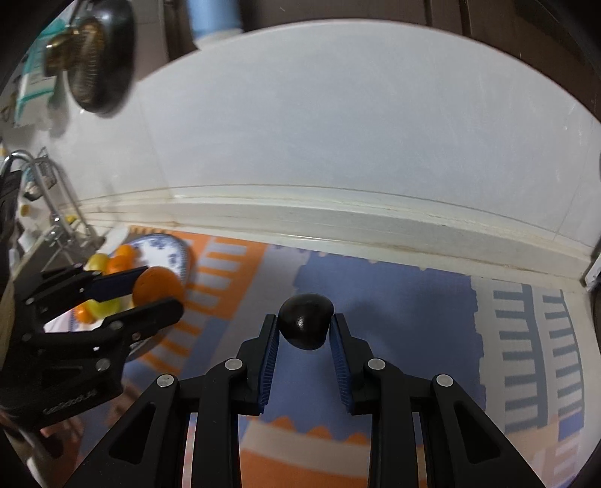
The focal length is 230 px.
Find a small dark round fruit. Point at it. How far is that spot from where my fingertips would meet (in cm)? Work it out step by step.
Where the fingertips would meet: at (306, 321), depth: about 12.9 cm
Small dark round fruit: at (305, 315), depth: about 11.3 cm
Forward = object depth - fingertip depth = 11.3 - 12.9 = -1.6 cm
Right of the fingertips: about 0.0 cm
Down from the fingertips: about -0.8 cm
Straight-line distance = sqrt(forward^2 + right^2 + down^2) = sqrt((-1.6)^2 + 0.0^2 + (-0.8)^2) = 1.8 cm
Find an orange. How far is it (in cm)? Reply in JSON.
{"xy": [157, 283], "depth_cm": 12.9}
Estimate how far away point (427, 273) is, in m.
0.221
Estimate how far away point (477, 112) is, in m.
0.136
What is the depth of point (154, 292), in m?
0.127
